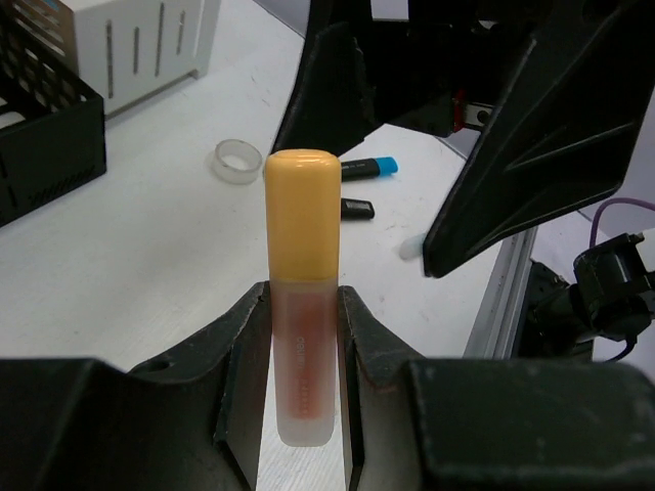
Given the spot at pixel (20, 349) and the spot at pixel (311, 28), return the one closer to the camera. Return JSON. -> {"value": "spot at pixel (311, 28)"}
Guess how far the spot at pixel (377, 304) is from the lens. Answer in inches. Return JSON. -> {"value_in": 17}
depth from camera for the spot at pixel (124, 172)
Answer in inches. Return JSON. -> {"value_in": 15}
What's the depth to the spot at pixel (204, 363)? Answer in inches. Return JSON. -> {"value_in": 3}
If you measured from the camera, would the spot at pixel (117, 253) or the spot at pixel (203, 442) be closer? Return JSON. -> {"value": "spot at pixel (203, 442)"}
